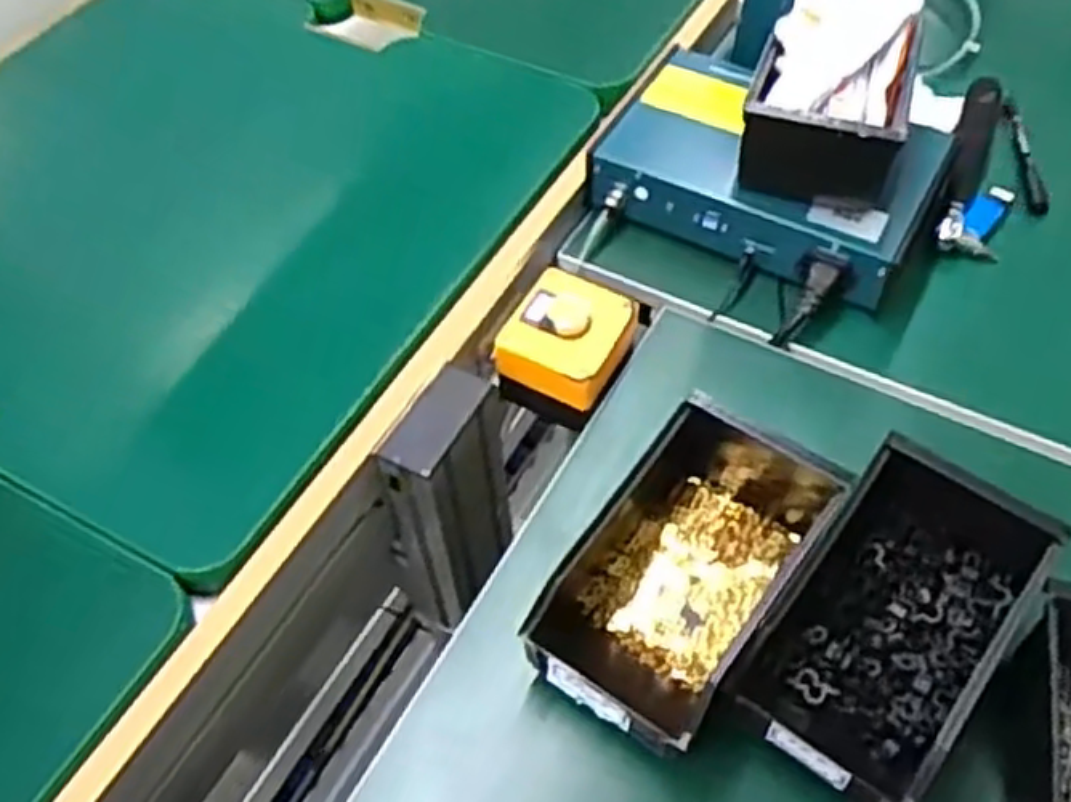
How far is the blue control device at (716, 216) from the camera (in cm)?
73.8
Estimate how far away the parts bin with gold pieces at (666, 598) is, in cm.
55.6
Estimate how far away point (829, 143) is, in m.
0.658
